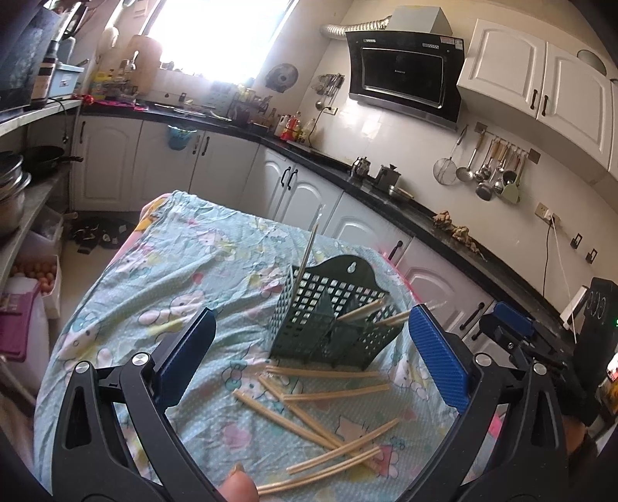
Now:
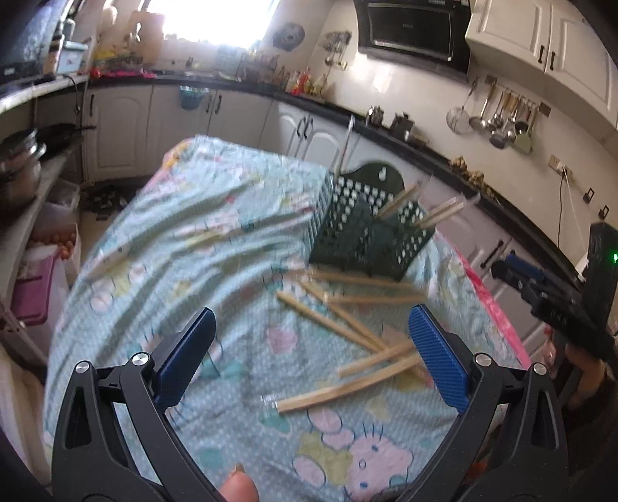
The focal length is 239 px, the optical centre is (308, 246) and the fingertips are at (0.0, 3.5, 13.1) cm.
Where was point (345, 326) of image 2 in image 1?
[300, 424]
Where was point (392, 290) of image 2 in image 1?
[355, 381]
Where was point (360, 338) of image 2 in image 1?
[314, 435]
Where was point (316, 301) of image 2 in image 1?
[273, 399]
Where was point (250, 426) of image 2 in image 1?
out of view
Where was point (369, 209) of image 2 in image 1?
[335, 303]
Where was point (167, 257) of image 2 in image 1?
[131, 345]
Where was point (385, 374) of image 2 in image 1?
[336, 469]
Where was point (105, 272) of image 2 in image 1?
[76, 354]
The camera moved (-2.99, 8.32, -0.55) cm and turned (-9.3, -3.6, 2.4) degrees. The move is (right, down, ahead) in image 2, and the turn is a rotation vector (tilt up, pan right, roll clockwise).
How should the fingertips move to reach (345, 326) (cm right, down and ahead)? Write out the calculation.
Same point in image 1: (300, 424)
Lens distortion: too large to triangulate
Depth ≈ 27.3 cm
Right of the camera ≈ 4.4 cm
Down from the camera ≈ 9.6 cm
Offset = (right, down, depth) - fingertips = (4.4, 9.6, 27.3) - (0.0, 3.5, 13.1) = (4.4, 6.1, 14.2) cm
Between the fingers? no
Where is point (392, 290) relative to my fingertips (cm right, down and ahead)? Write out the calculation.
Same point in image 1: (355, 381)
Lens distortion: too large to triangulate
Depth ≈ 35.9 cm
Right of the camera ≈ 13.3 cm
Down from the camera ≈ 7.0 cm
Offset = (right, down, depth) - fingertips = (13.3, 7.0, 35.9) - (0.0, 3.5, 13.1) = (13.3, 3.5, 22.8) cm
Between the fingers? no
